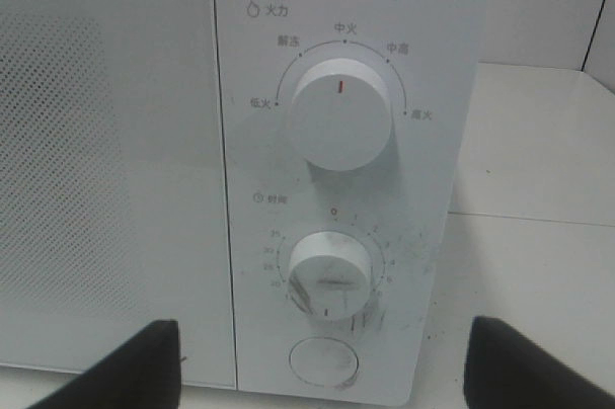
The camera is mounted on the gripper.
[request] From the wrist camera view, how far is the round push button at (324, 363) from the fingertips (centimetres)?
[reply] 14.8 cm
